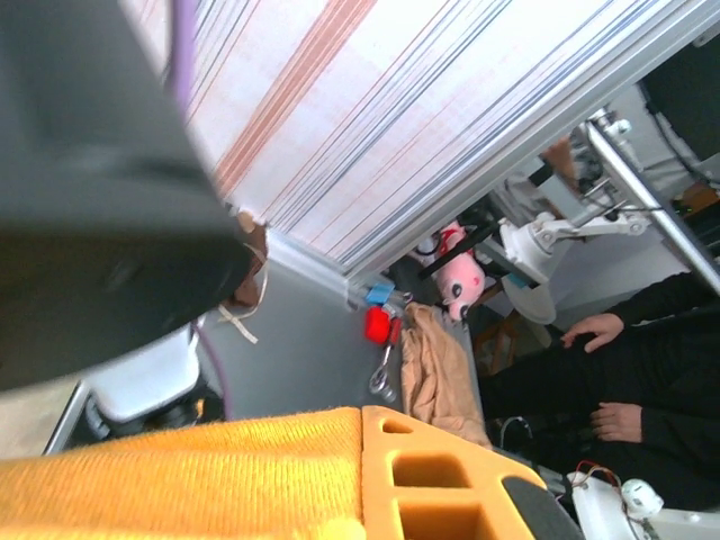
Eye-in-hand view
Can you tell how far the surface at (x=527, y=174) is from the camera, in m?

Estimated at 0.65 m.

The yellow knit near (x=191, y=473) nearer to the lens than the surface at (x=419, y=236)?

Yes

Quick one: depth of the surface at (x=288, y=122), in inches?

I'd estimate 21 in.

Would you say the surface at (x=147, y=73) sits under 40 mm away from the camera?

No

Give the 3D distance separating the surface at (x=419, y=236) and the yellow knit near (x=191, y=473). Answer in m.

The distance is about 0.58 m.

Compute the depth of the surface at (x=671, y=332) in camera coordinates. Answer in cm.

Around 102 cm.

